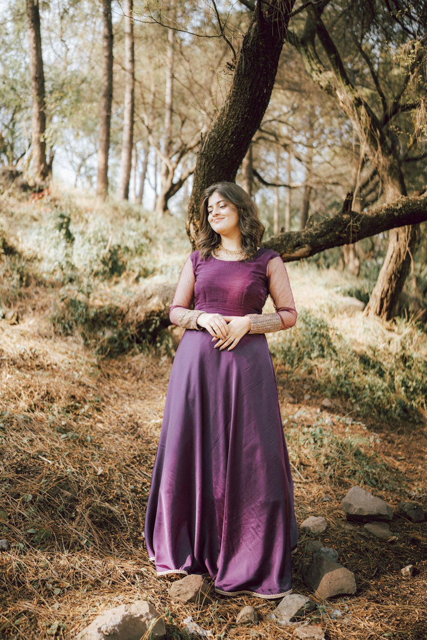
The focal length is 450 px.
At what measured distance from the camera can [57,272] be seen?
560cm

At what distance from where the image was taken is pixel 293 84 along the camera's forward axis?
31.4 ft

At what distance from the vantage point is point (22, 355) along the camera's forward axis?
4070 mm

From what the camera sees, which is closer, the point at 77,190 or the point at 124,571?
the point at 124,571

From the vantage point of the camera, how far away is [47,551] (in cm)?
224

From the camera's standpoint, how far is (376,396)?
5148mm

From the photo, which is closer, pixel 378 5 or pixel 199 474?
pixel 199 474

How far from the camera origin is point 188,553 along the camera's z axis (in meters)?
2.32

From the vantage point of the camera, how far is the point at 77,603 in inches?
77.7

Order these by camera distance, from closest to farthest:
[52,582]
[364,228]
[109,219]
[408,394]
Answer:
[52,582] → [364,228] → [408,394] → [109,219]

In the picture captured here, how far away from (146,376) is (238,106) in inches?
108

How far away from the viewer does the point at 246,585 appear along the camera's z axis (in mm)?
2203

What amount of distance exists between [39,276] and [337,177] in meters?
8.35

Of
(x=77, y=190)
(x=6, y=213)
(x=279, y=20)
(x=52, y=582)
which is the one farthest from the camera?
(x=77, y=190)

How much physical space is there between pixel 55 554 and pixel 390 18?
5.76m

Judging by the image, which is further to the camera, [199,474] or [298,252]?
[298,252]

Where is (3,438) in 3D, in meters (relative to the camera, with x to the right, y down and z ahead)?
(-1.39, 0.78, 2.97)

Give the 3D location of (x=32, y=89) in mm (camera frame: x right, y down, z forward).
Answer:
(-3335, -4246, 8258)

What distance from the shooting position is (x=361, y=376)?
542cm

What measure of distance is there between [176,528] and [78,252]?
4.58 metres

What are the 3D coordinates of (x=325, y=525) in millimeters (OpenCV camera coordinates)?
(728, 1336, 2916)

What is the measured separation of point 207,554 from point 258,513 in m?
0.36

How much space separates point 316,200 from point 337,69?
8528 millimetres
